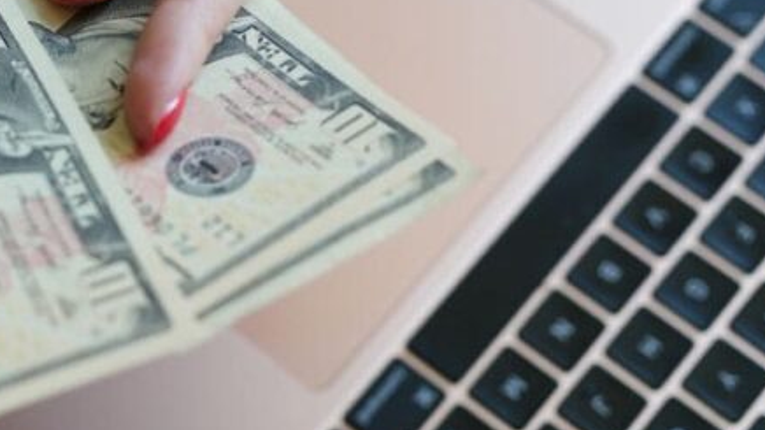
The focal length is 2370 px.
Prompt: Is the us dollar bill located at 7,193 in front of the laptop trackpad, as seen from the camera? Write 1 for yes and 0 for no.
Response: 1

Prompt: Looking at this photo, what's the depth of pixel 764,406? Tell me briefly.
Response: Depth: 52 cm.

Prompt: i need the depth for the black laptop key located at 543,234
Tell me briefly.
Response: Roughly 54 cm from the viewpoint.

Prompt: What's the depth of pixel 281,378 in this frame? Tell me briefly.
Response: Around 54 cm.

